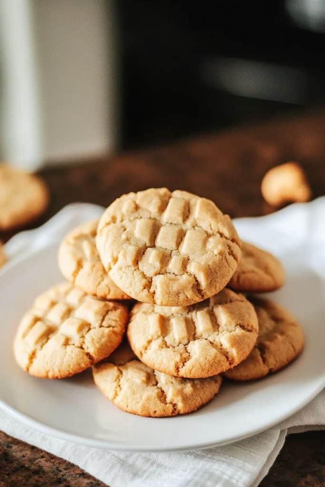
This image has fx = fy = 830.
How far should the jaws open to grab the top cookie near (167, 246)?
About 0.068 m

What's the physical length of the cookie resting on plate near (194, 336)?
About 0.061 m

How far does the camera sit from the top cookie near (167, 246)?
About 0.399 m

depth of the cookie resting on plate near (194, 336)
About 0.392 m

